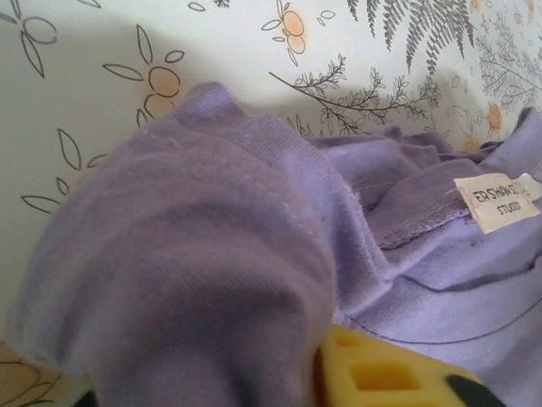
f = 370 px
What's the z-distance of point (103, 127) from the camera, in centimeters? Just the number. 9.7
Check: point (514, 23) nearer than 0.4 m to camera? yes
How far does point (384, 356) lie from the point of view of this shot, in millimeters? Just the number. 71
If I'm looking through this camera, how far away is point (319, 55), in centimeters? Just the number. 14.8
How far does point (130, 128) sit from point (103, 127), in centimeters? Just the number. 0.7
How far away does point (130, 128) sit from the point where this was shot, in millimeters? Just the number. 101
